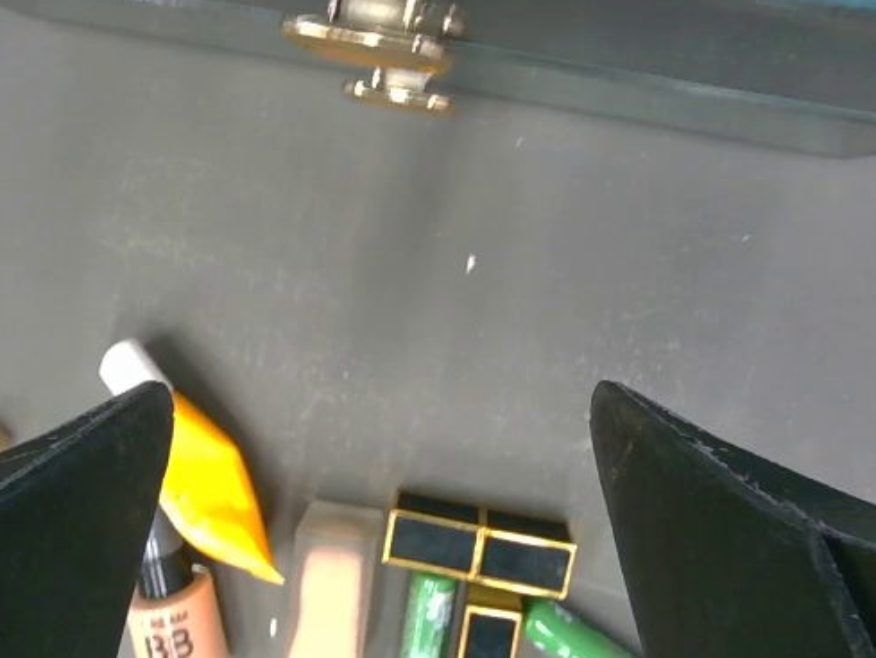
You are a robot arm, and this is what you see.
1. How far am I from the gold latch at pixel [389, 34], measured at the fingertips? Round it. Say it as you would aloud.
Eight centimetres
